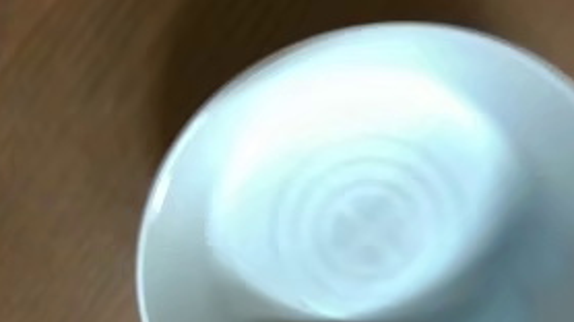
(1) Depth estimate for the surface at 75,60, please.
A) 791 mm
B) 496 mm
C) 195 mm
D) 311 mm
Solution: C
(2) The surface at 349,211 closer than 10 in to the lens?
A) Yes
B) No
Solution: A
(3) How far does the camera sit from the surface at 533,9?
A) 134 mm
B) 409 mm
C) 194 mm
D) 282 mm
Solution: C
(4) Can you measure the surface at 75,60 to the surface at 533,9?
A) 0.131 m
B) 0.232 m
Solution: A
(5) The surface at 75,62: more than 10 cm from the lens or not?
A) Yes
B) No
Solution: A
